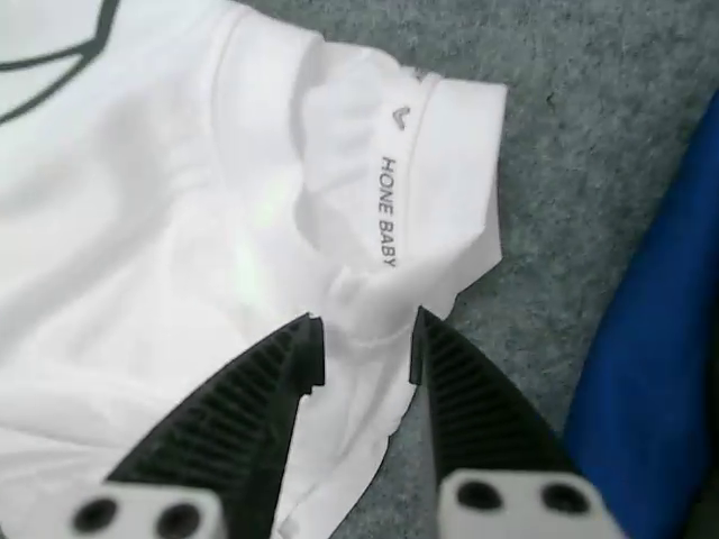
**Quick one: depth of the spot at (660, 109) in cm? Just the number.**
15.3

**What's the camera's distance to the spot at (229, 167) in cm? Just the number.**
14.3

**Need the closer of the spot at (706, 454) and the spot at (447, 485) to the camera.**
spot at (447, 485)

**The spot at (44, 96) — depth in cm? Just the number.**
14.7

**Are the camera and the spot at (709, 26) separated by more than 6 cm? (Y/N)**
Y

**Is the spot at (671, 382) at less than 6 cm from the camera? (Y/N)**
N

